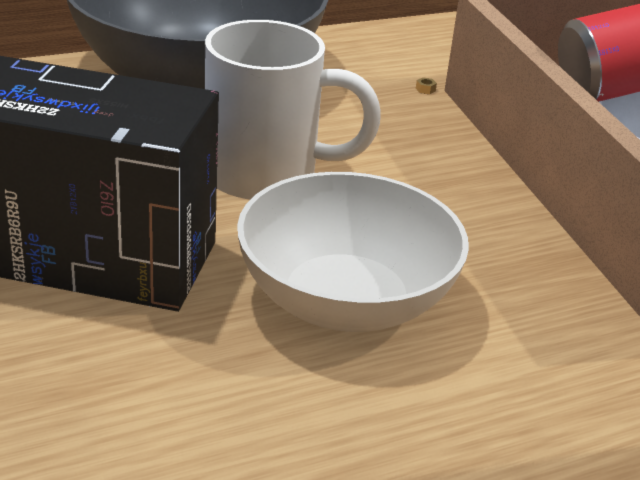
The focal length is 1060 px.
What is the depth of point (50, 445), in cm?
45.3
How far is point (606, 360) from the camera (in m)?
0.529
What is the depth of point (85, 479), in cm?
43.9
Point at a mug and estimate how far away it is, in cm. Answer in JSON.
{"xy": [275, 104], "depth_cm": 59.3}
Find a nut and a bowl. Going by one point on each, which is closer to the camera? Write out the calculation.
Nut: pixel (426, 85), depth: about 75.8 cm
Bowl: pixel (351, 249), depth: about 58.1 cm
Compare the depths: 58.1 < 75.8
Closer: bowl
